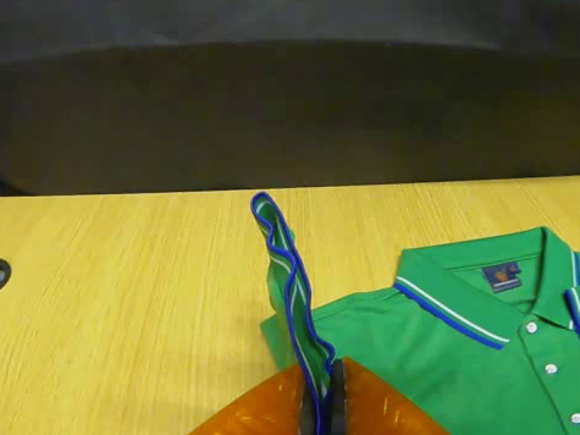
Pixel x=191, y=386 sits 21.4 cm from the camera.
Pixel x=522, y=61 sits 23.7 cm from the camera.
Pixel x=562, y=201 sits 32.7 cm from the camera.
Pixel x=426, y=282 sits 25.4 cm from the camera.
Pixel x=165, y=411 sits 20.1 cm from the camera.
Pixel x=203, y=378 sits 21.9 cm from the camera.
